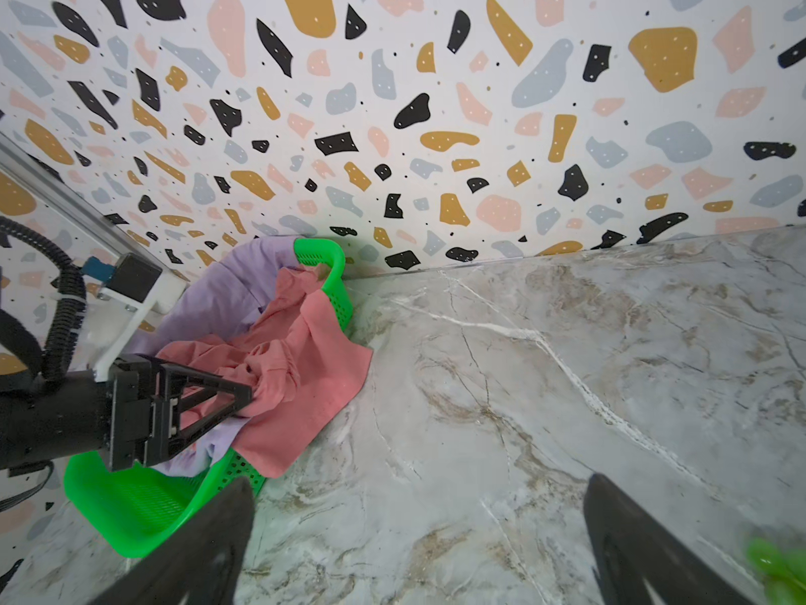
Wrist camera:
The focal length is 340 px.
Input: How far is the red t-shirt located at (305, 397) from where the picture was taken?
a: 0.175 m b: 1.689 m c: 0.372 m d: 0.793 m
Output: c
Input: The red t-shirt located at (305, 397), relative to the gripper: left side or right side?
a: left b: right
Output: a
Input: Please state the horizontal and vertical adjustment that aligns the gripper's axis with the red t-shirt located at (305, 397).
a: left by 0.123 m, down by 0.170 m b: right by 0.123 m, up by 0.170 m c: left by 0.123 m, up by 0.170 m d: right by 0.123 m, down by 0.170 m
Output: a
